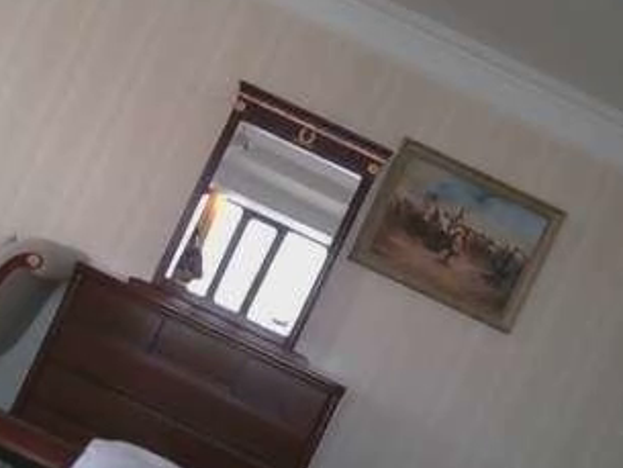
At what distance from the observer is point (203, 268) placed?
3508 mm

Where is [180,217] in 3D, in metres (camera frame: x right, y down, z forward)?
(-0.575, -0.069, 3.516)

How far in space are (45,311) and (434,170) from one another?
1779 millimetres

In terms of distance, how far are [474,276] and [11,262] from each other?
196.1 centimetres

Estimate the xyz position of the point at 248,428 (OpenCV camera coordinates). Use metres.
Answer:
(-0.247, 0.750, 3.051)

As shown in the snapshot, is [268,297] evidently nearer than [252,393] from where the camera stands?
No

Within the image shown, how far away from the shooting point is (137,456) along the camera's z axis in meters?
1.577

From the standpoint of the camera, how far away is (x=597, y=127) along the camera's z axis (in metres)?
3.701

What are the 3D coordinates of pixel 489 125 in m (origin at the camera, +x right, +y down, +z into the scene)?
(0.779, -0.471, 3.677)

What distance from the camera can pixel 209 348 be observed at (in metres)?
3.076

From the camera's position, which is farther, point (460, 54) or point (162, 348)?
point (460, 54)

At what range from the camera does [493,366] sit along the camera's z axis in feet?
11.747

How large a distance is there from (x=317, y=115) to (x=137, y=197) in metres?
0.863

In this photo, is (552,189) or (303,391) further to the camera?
(552,189)

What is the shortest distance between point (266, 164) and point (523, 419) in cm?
160.2

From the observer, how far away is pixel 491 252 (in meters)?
3.620

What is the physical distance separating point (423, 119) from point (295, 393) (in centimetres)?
137.7

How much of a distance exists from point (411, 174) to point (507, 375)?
0.983m

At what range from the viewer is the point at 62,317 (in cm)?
305.9

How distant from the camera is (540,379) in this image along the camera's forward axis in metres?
3.587

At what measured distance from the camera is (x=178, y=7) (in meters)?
3.643
